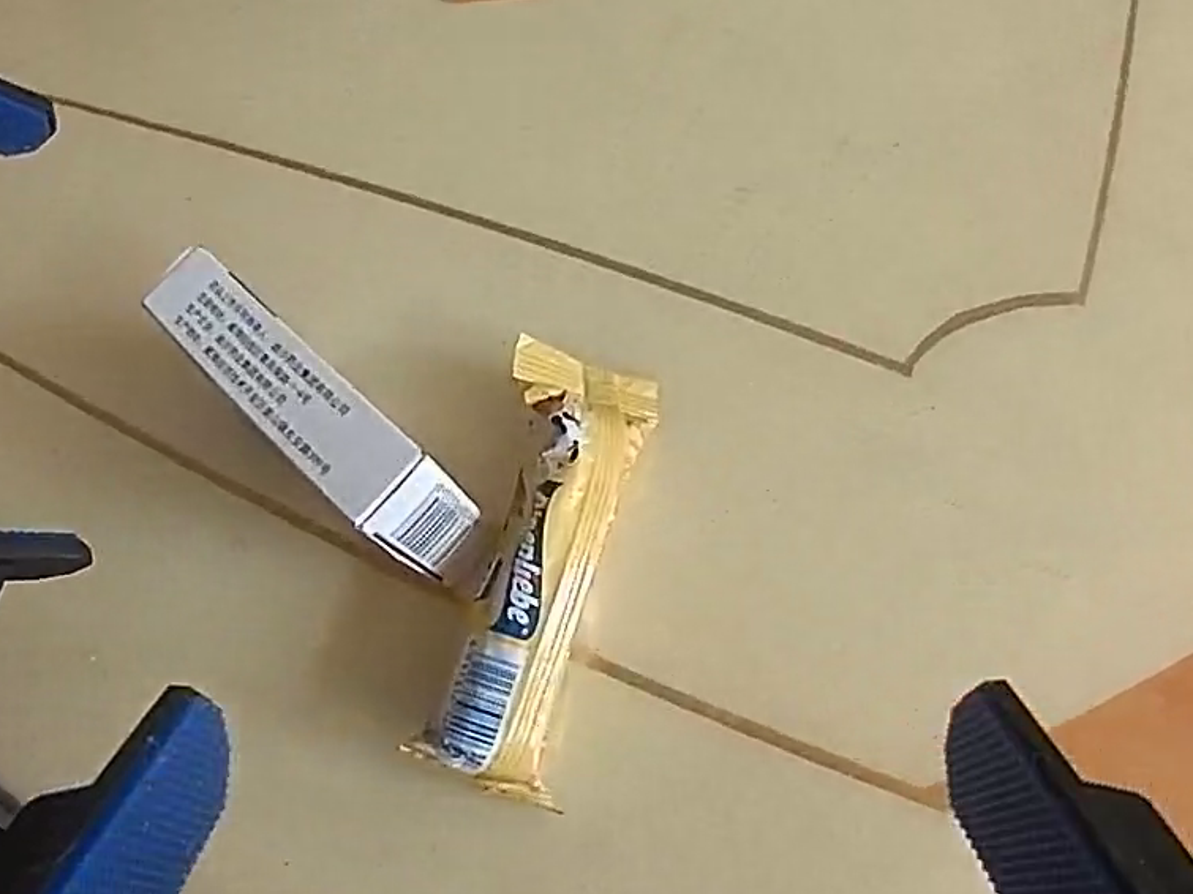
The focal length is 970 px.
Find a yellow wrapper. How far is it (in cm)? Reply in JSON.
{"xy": [495, 727], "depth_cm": 20.3}
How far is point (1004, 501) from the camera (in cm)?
22.8
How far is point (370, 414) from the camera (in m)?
0.193
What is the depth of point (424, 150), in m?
0.293
